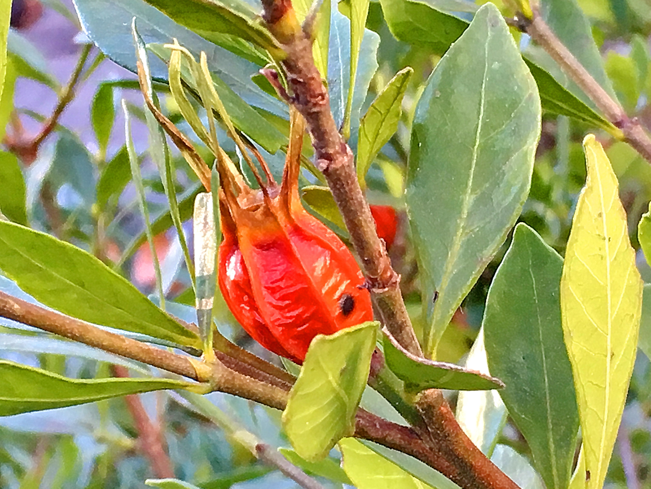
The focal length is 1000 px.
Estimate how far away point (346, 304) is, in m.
0.11
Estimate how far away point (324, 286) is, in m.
0.11
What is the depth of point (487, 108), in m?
0.11
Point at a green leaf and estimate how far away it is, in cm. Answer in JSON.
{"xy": [143, 202], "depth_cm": 12.3}
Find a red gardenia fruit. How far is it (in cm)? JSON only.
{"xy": [284, 263], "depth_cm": 10.6}
